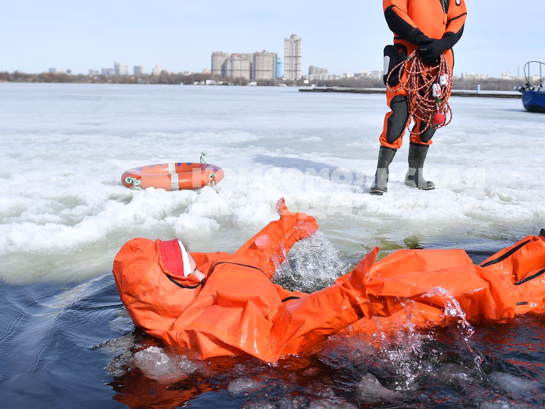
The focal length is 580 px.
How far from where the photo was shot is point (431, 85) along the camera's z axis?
15.4 feet

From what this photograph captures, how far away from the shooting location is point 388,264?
2070 millimetres

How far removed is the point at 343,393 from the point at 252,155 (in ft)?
17.8

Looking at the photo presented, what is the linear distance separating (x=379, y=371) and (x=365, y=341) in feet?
0.61

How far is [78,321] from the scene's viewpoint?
244 centimetres

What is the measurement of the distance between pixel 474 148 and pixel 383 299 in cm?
688

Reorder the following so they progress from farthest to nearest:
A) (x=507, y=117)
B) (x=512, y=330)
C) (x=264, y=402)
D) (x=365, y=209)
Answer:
(x=507, y=117), (x=365, y=209), (x=512, y=330), (x=264, y=402)

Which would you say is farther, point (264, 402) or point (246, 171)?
point (246, 171)

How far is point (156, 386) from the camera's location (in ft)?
6.40

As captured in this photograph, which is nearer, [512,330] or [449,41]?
[512,330]

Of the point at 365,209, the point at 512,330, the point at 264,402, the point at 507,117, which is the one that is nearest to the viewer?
the point at 264,402

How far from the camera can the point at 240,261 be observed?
2.46 meters

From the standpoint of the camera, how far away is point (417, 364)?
2.03 metres

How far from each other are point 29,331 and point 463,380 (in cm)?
168

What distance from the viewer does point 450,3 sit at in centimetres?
450

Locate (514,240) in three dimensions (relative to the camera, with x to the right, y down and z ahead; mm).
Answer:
(1500, 221, 3528)

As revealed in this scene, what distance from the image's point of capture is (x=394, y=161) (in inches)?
275

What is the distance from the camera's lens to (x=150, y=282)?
2.14 metres

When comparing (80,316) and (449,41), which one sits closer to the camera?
(80,316)

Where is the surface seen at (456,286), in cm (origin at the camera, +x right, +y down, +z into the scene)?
(68, 30, 211)

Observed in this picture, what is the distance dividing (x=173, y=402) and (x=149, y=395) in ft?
0.30

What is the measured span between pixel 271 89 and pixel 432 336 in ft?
192

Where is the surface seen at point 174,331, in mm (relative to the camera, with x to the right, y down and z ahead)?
(-351, 458, 2106)
